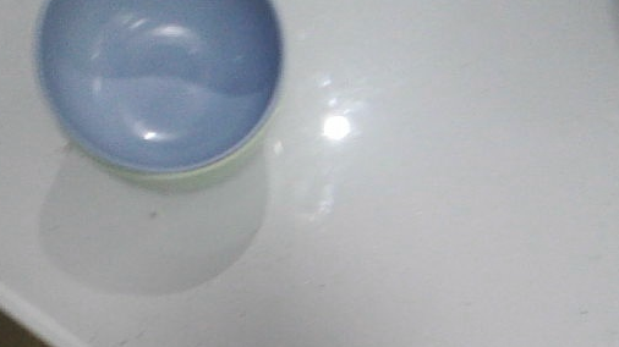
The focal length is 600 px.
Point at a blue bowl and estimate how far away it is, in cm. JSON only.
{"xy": [160, 51], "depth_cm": 39.7}
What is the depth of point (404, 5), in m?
0.458
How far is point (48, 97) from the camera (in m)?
0.329
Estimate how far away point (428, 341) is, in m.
0.361
